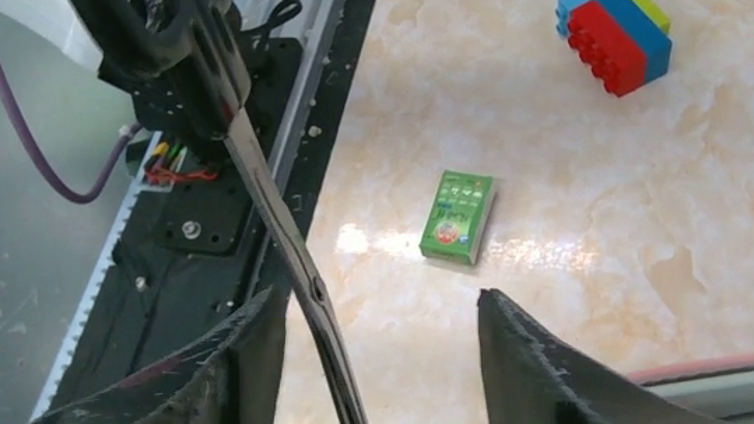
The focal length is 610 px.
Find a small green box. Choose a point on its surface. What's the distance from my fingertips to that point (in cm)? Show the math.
Where the fingertips would meet: at (381, 305), depth ≈ 14.9 cm
Small green box: at (452, 234), depth ≈ 38.6 cm
Ahead = object depth − fingertip depth = 38.6 − 14.9 = 23.7 cm
Right of the fingertips ≈ 3.9 cm
Down from the fingertips ≈ -1.2 cm
Distance = √(ahead² + right² + down²) = √(23.7² + 3.9² + (-1.2)²) = 24.0 cm
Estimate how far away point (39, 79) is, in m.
0.591
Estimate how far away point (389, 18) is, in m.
0.510
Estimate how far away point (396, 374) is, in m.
0.374
